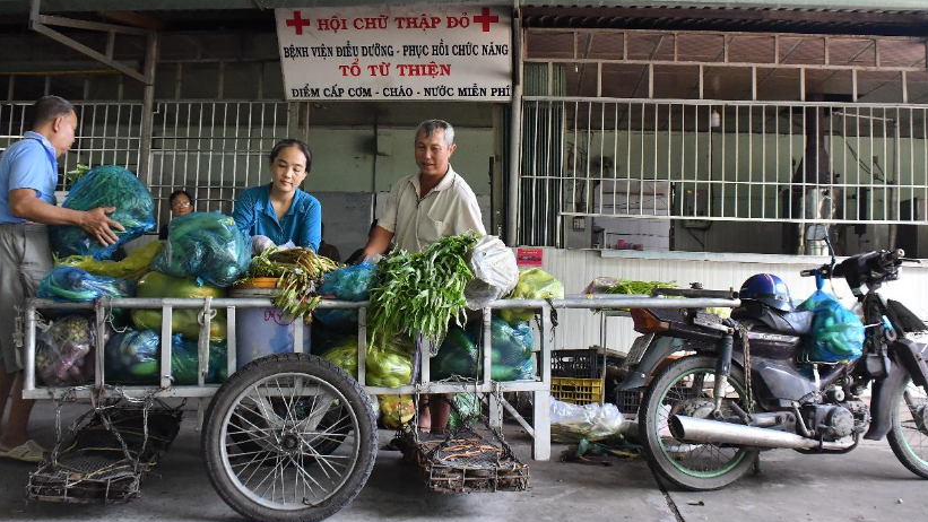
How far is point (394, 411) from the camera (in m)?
4.15
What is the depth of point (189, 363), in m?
3.21
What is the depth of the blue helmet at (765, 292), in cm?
393.0
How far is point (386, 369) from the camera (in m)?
3.28
